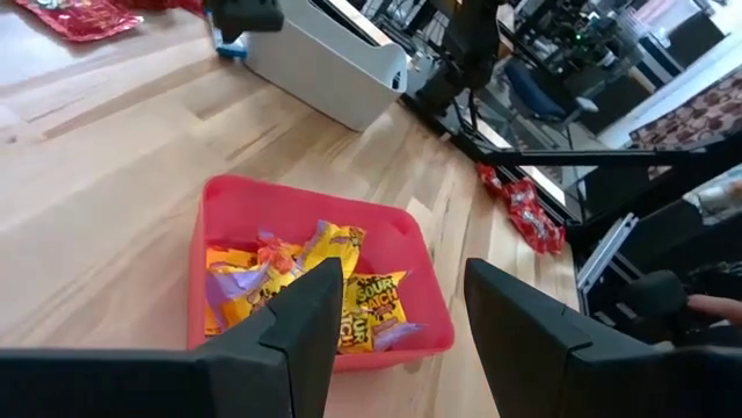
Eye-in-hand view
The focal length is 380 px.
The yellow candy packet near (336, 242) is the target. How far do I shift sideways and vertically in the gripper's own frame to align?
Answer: left 4.1 centimeters; down 7.2 centimeters
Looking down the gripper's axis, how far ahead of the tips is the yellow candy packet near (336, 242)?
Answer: about 18.4 centimeters
